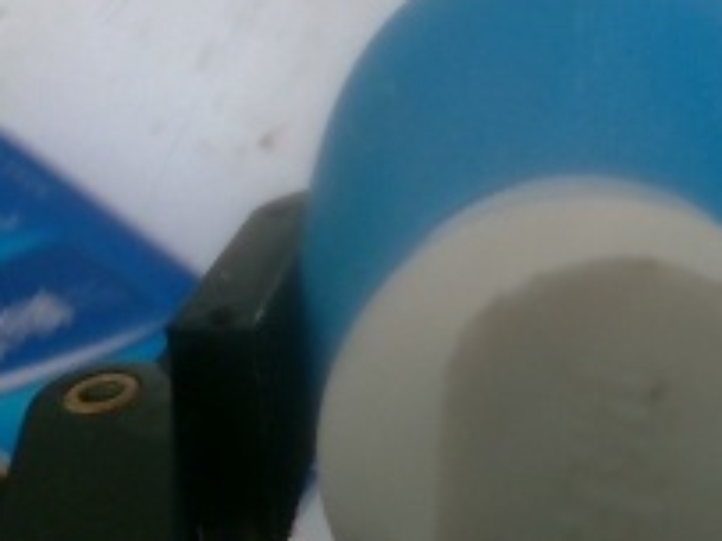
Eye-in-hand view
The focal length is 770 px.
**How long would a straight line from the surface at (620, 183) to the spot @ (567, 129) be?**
0.7 centimetres

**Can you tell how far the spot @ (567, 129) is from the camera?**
6.5 centimetres

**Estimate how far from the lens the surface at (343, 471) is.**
6.3 centimetres

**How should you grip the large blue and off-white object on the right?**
Open your gripper wide and close gently around its curved sides so it doesn't slip or roll.

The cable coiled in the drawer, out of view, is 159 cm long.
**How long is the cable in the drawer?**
159 cm

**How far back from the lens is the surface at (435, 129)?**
7.0 centimetres

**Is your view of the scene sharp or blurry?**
Blurry and soft

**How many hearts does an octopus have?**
An octopus has three hearts.

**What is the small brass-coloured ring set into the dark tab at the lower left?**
A metal eyelet

